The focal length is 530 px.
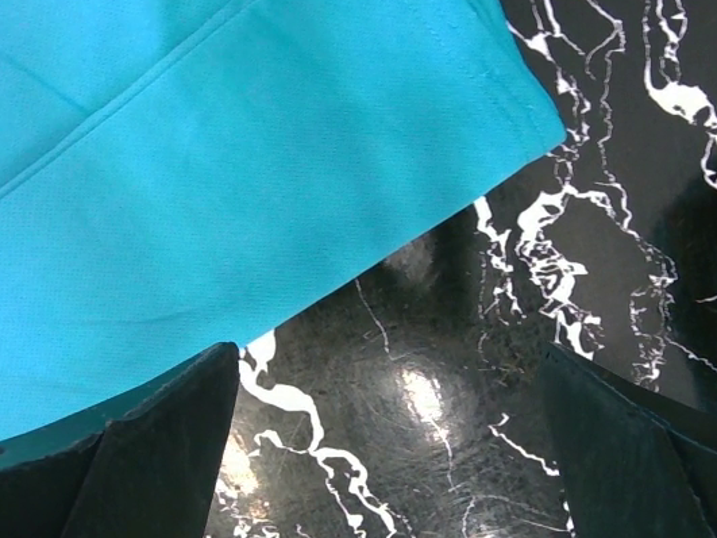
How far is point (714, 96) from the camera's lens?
0.750 feet

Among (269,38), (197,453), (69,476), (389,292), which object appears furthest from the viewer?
(389,292)

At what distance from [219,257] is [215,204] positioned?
0.022 m

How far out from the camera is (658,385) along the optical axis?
24.9 cm

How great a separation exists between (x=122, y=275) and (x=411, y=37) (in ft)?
0.498

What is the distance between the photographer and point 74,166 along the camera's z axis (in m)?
0.217

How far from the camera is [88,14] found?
210mm

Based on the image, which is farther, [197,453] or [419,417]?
[419,417]

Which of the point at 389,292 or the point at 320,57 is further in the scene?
the point at 389,292

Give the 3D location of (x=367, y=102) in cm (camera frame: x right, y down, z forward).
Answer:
(0.4, -6.7, 21.5)

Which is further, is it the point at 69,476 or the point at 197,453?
the point at 197,453

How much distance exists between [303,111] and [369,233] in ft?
0.182

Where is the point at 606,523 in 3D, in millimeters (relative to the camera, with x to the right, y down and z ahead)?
(49, 50, 99)

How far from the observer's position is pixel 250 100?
21.5cm

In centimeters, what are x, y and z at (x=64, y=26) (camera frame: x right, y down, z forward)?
(-11.2, -9.2, 21.0)

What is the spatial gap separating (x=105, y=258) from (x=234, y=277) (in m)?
0.052

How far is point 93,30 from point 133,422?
17.8cm

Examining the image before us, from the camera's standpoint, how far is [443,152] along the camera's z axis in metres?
0.216

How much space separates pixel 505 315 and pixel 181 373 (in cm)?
16.0

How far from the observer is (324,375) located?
0.783 feet

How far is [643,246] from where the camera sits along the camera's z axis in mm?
238

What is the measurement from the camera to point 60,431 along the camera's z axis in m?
0.089

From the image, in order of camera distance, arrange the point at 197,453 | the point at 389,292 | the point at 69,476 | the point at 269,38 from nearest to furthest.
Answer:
1. the point at 69,476
2. the point at 197,453
3. the point at 269,38
4. the point at 389,292
